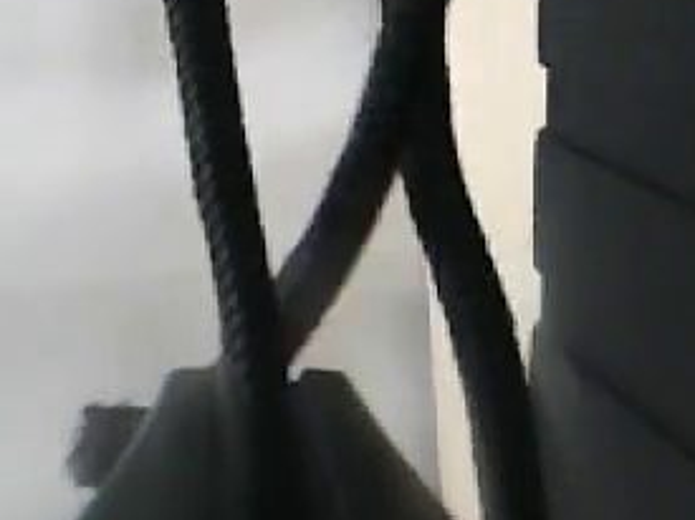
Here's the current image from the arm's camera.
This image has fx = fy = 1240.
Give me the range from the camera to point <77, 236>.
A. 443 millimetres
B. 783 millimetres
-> A. 443 millimetres
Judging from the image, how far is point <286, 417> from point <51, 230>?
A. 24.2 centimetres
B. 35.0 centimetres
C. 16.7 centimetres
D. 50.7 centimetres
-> B. 35.0 centimetres
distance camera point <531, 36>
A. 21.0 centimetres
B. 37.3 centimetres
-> B. 37.3 centimetres
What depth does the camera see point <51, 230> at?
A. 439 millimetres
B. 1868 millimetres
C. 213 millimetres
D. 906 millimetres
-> A. 439 millimetres
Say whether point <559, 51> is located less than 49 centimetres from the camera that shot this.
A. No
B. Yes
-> B. Yes
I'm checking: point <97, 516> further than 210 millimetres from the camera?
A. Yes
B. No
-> B. No
